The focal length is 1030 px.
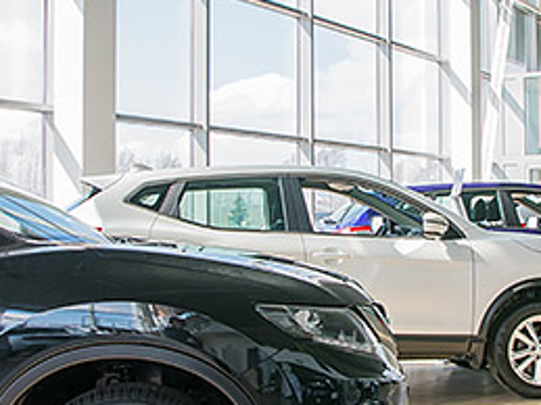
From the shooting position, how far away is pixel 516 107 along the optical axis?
19012mm

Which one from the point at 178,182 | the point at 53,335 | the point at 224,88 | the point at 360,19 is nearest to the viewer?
the point at 53,335

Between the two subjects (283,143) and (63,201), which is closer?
(63,201)

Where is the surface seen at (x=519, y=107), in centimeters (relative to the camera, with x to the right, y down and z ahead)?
(468, -180, 1901)

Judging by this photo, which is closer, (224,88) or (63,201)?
(63,201)

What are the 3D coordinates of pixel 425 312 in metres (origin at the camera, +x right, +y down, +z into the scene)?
(0.95, 0.68, 6.27)

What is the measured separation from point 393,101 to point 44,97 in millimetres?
6771

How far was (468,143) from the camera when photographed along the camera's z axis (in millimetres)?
16834

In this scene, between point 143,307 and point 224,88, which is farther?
point 224,88

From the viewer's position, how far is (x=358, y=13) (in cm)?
1496

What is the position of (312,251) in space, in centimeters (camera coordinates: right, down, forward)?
(25, 29, 618)

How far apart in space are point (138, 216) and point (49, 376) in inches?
119

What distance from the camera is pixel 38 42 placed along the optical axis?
1024 cm

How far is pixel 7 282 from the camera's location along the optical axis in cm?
302

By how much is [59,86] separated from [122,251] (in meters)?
7.35

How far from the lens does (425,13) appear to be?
1680 centimetres

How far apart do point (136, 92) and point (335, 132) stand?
3.85m

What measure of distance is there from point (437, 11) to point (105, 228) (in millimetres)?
12059

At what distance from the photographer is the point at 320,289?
10.6 ft

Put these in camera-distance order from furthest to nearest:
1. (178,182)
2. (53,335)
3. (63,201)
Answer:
(63,201), (178,182), (53,335)

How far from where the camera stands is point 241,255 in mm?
3377

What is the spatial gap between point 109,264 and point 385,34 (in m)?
12.9

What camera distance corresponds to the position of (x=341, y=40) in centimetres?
1454
